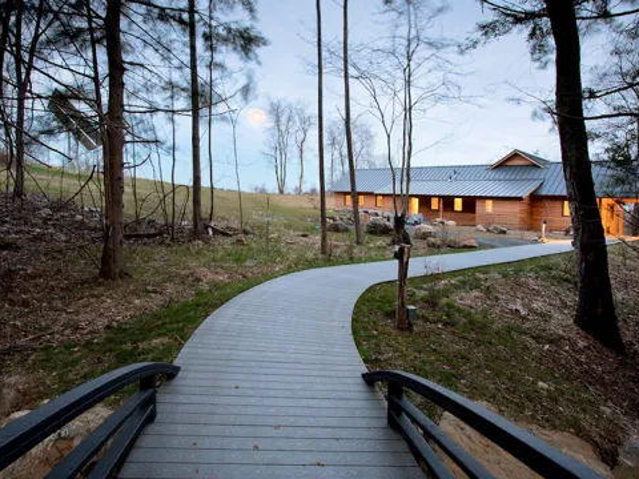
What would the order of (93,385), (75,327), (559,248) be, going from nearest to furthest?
(93,385)
(75,327)
(559,248)

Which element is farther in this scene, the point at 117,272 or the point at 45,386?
the point at 117,272

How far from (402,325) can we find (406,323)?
0.07m

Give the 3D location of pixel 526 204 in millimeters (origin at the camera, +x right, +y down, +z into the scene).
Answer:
(14174, -2419, 26441)

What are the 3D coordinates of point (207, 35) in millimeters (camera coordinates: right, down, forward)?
(-2919, -5290, 9890)

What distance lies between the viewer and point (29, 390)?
14.8 feet

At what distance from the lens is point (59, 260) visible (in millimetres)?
9731

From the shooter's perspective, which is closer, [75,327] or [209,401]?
[209,401]

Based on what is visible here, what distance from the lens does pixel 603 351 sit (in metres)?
7.24

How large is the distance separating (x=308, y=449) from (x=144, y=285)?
21.9 ft

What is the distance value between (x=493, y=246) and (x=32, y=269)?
57.1ft

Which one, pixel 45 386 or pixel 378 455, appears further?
pixel 45 386

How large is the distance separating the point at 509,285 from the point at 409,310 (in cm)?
542

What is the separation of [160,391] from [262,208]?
2539 centimetres

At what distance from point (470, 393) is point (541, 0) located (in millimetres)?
6971

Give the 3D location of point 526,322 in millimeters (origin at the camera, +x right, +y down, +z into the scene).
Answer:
(4289, 1726, 8002)

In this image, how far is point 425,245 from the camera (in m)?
17.4

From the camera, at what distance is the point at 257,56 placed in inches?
387

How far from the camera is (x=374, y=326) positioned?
659 centimetres

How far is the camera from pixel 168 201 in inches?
948

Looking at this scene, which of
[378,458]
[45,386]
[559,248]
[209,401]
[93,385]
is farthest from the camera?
[559,248]

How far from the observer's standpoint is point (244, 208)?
2722cm

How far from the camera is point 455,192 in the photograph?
2882 cm
